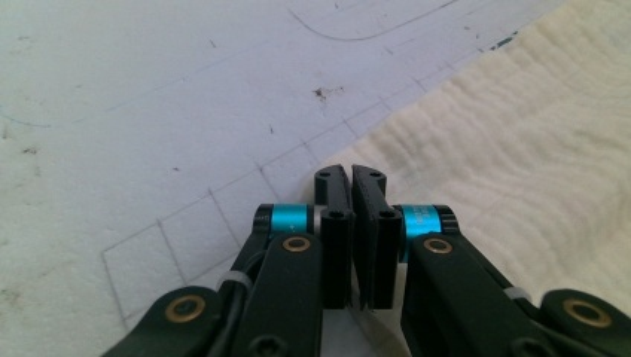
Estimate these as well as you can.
Query: If you stretched a string from point (81,258) straight to point (286,17), how long would it be? (in m) Number only.
Result: 0.135
Query: Would you say point (81,156) lies more than 0.28 m from where the camera is? Write 1 for yes and 0 for no.
Result: 0
Query: Is point (433,66) further back in the scene than point (133,299)? Write 1 for yes and 0 for no.
Result: 1
Query: Estimate the camera's range to point (60,31). (in m) Number only.
Result: 0.152
Query: What distance is point (286,17) from the camera at? (in m) Number only.
Result: 0.160
Query: How far off is point (81,258) from whoever took this picture? (in m) Number only.
Result: 0.106
